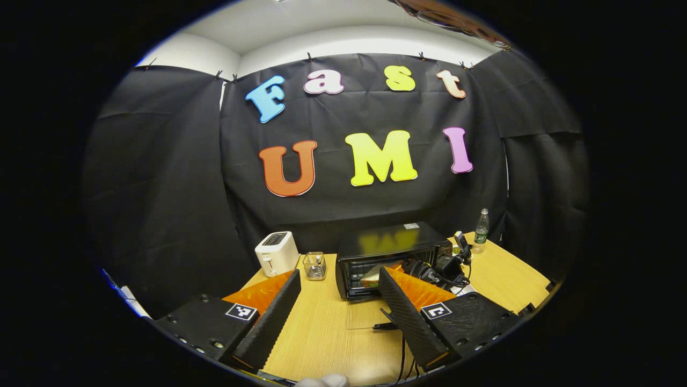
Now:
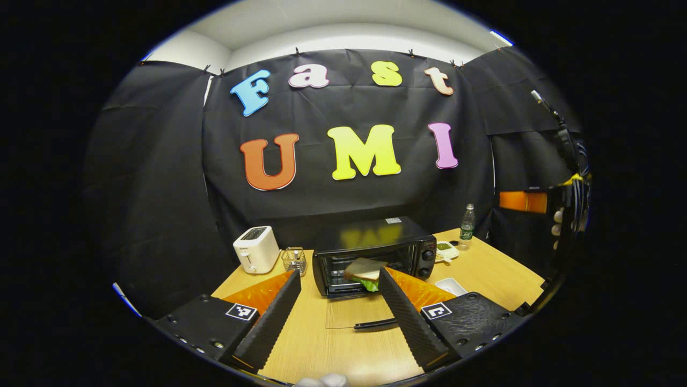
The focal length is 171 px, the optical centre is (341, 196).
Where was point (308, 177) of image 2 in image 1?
[327, 183]
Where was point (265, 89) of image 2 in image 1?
[280, 95]
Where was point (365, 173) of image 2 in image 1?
[383, 179]
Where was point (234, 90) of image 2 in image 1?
[249, 96]
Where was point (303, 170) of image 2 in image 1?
[322, 177]
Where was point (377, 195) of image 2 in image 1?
[395, 200]
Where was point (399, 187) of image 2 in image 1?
[416, 192]
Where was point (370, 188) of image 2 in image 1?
[388, 194]
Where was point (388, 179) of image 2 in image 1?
[405, 184]
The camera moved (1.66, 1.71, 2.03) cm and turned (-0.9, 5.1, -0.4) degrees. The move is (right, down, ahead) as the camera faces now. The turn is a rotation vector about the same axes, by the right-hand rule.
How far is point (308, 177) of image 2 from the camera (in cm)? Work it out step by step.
Same point in image 1: (327, 183)
Lens distortion: small
With the camera's turn undone = (327, 183) rotated by (0.9, -5.1, 0.4) degrees = (312, 180)
Shift in x = 312 - 308 = 4 px, too small to triangulate
Depth by eye ≈ 74.8 cm
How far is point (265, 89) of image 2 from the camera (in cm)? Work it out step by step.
Same point in image 1: (280, 95)
Lens distortion: too large to triangulate
Depth by eye ≈ 67.7 cm
